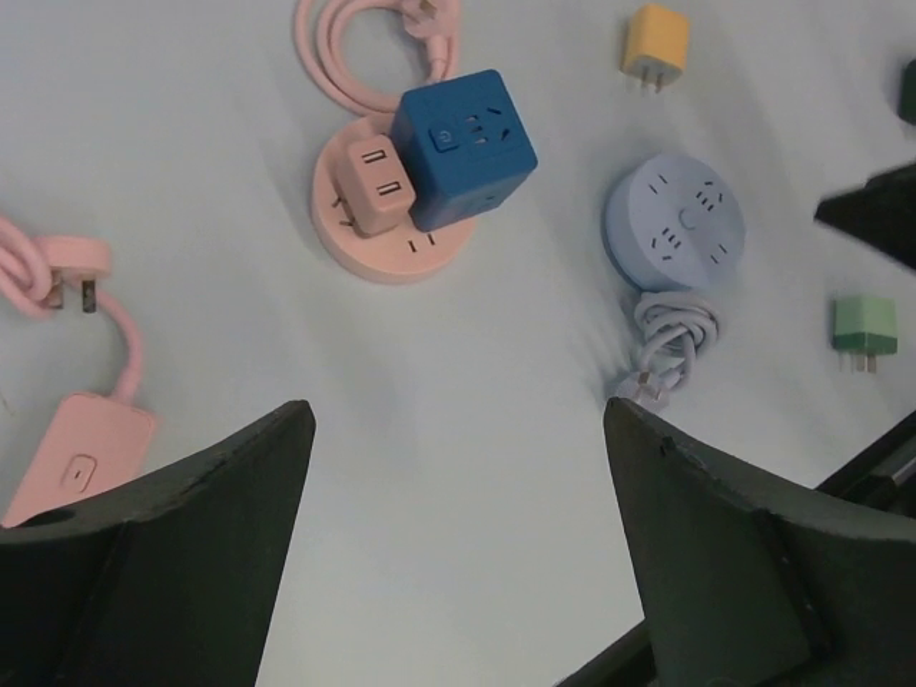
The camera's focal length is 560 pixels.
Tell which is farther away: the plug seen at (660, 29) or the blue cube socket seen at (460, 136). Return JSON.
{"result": "plug"}

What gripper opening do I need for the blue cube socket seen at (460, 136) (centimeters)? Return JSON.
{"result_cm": 6}

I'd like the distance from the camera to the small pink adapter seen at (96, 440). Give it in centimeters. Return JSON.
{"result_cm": 27}

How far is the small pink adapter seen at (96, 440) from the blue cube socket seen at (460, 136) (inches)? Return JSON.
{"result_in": 9}

